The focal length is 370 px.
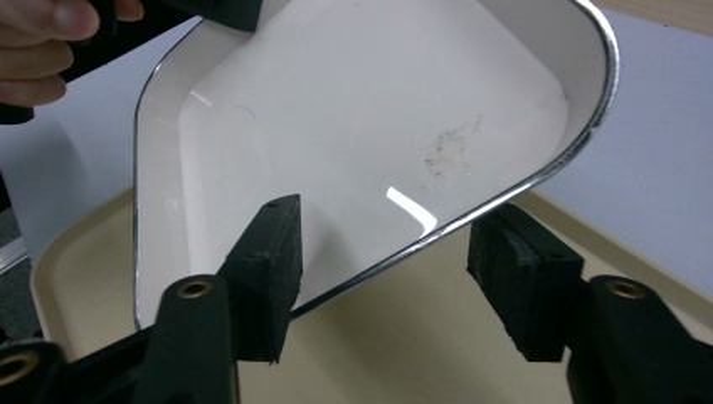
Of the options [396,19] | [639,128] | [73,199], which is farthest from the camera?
[73,199]

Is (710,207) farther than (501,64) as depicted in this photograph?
Yes

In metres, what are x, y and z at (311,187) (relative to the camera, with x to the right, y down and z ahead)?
(-0.017, -0.005, 0.139)

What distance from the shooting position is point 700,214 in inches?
8.11

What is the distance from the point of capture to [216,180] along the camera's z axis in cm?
16.6

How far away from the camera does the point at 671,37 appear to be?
29.5cm

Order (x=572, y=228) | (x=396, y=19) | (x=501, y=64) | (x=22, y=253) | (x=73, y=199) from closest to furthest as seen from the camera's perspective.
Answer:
(x=501, y=64), (x=396, y=19), (x=572, y=228), (x=73, y=199), (x=22, y=253)

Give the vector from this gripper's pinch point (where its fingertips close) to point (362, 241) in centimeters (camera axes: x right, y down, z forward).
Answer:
(-0.7, 0.7, 0.8)

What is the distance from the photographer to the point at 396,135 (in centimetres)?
12.7

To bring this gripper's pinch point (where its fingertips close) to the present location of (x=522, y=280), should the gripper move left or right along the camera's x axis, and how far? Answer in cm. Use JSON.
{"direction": "right", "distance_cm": 2.4}

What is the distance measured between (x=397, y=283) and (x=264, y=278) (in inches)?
5.76

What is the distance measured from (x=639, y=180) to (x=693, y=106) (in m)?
0.083

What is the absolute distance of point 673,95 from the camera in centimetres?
26.0

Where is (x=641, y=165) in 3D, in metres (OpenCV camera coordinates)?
(0.181, -0.023, 0.230)

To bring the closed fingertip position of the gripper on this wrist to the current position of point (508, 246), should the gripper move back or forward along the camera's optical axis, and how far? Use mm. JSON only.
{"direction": "back", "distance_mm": 36}

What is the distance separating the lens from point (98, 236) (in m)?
0.259

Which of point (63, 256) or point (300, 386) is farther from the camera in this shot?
point (63, 256)

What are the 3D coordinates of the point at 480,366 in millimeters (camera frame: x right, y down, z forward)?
(60, 80, 177)

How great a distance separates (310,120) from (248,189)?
0.039 metres

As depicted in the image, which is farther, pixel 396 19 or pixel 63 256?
pixel 63 256

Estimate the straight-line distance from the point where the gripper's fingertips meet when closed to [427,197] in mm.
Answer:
19

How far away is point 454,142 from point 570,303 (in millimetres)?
50

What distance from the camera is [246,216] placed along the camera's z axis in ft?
0.489

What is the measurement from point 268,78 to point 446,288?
143mm

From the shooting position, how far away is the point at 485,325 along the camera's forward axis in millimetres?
187

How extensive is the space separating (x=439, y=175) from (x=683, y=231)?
0.626ft

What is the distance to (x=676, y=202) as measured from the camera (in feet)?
0.696
